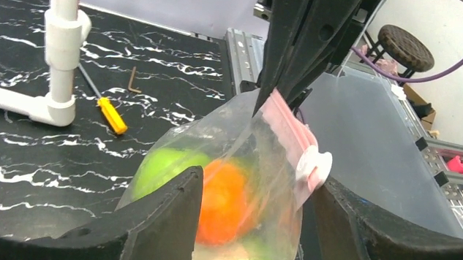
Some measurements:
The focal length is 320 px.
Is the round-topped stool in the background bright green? No, the stool is dark brown.
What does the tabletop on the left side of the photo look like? It is a dark, marble-patterned surface with white veins.
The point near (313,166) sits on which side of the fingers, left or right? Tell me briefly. From what I can see, right.
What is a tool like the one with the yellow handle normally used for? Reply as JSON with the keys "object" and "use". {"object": "screwdriver", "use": "turning screws"}
